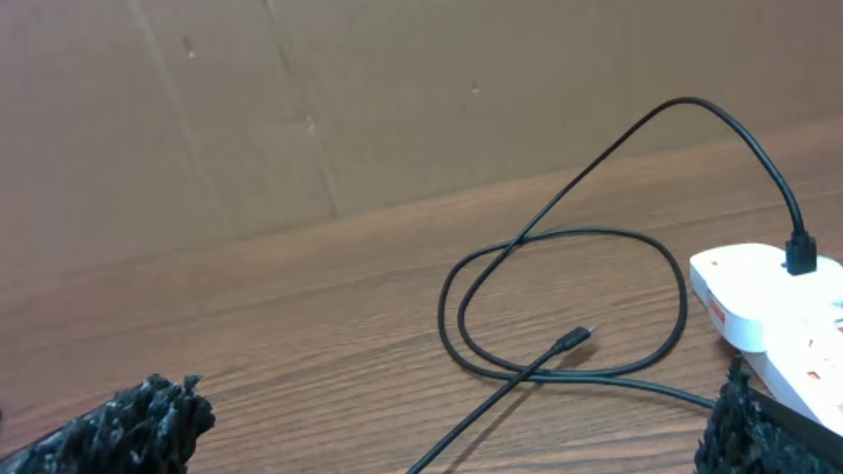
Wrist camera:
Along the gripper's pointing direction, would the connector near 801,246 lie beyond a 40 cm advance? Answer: No
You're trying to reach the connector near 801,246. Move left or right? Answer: right
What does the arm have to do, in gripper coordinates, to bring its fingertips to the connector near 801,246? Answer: 18.3 cm right; 6.2 cm down; 17.8 cm forward
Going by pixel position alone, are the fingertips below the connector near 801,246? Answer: Yes
